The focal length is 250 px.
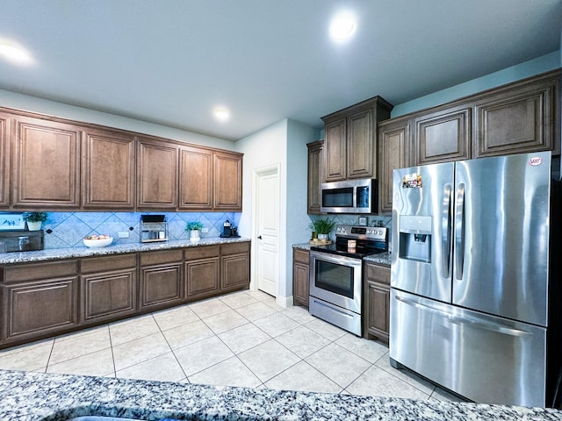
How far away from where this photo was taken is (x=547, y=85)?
1.87 metres

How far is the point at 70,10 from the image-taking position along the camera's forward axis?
172cm

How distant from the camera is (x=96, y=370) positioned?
85.4 inches

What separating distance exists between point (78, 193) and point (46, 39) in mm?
1687

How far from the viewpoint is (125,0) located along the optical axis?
163cm

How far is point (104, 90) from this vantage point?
112 inches

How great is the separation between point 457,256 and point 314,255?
5.55 feet

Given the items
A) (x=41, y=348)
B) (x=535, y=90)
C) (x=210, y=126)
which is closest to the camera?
(x=535, y=90)

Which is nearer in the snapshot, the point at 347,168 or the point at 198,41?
the point at 198,41

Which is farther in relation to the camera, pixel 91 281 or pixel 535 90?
pixel 91 281

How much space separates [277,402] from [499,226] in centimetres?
192

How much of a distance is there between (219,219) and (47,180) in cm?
245

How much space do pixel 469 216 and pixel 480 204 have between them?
4.2 inches

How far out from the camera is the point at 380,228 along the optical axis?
316 centimetres

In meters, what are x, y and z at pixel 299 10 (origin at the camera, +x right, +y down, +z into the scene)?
(0.13, -1.39, 1.70)

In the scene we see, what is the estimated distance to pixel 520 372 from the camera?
1.62 metres

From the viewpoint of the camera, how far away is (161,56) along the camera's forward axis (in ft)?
7.30

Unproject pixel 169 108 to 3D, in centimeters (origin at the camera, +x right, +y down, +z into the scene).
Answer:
(-151, -139, 332)

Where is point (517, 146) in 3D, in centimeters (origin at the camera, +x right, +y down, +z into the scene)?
(193, -52, 200)

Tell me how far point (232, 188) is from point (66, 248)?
2464 millimetres

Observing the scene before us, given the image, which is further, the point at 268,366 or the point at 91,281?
the point at 91,281

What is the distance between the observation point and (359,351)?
252cm

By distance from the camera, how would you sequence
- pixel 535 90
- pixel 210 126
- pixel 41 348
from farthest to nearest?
pixel 210 126
pixel 41 348
pixel 535 90
